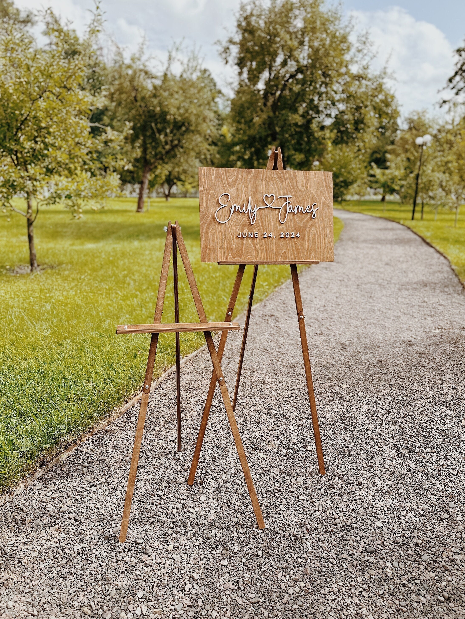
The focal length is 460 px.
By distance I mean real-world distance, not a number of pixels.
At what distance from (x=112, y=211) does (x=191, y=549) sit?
29215mm

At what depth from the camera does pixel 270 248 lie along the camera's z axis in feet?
10.8

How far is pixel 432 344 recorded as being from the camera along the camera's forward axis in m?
6.49

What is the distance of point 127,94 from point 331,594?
26.0m

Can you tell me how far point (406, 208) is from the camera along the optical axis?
40982 millimetres

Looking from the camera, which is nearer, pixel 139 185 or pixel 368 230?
pixel 368 230

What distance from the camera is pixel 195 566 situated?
8.87ft

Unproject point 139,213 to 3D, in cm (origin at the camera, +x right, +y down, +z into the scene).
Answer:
(-583, -604, 2892)

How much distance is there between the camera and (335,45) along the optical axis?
56.1 feet

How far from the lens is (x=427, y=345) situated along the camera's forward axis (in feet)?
21.1

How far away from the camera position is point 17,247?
47.0ft

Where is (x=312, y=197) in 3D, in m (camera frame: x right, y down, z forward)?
(0.59, -0.83, 3.39)

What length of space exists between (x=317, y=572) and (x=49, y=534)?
168cm

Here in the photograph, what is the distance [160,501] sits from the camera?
3.28 meters

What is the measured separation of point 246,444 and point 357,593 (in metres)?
1.63

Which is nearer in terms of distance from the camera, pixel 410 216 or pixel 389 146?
pixel 410 216

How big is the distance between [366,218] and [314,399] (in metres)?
27.0

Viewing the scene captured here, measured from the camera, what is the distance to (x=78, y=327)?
21.6 feet

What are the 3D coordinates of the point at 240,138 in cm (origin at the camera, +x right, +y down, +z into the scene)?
(36, -725, 1957)

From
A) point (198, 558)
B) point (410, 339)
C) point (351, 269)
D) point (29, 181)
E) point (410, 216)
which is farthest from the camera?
point (410, 216)

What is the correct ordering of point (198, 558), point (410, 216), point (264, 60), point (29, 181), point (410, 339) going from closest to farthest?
1. point (198, 558)
2. point (410, 339)
3. point (29, 181)
4. point (264, 60)
5. point (410, 216)

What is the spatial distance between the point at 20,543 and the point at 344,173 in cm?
3437

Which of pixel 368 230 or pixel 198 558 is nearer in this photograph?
pixel 198 558
